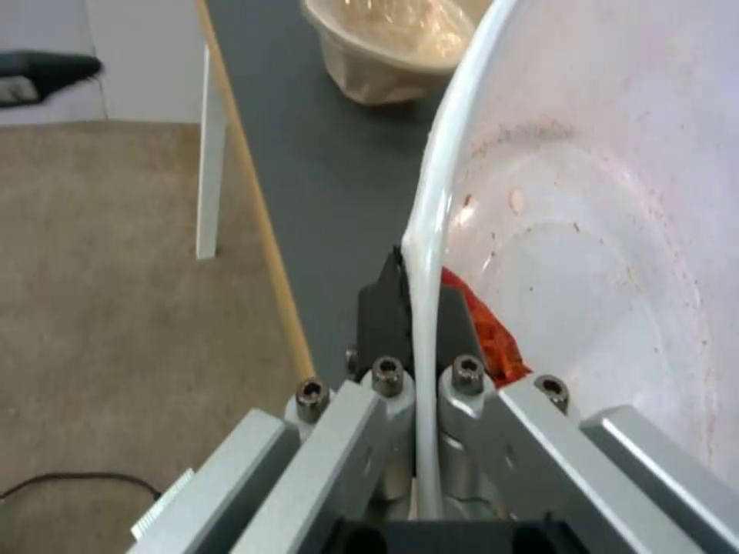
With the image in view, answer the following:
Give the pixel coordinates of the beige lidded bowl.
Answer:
(392, 45)

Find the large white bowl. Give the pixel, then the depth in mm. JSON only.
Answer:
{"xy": [601, 230], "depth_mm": 199}

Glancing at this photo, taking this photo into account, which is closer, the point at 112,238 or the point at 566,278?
the point at 566,278

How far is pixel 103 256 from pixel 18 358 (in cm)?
27.2

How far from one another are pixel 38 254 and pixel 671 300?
4.413 ft

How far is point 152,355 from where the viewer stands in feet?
3.208

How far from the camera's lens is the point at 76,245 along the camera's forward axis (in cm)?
105.3

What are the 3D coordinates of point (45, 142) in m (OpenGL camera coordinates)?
(-1.040, 0.320, -1.187)

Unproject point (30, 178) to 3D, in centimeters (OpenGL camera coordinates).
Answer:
(-101.8, 21.7, -111.0)

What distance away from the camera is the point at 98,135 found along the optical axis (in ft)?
4.144

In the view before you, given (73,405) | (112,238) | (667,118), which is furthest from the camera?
(112,238)

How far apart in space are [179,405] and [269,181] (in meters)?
0.788

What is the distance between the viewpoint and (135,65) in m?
1.235

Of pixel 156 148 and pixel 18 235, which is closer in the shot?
pixel 18 235

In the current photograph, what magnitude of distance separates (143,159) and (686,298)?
1.463 metres

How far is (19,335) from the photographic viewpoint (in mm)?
907

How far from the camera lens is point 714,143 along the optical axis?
0.584ft

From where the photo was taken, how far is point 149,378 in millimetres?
948

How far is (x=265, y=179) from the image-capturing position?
33.1 cm
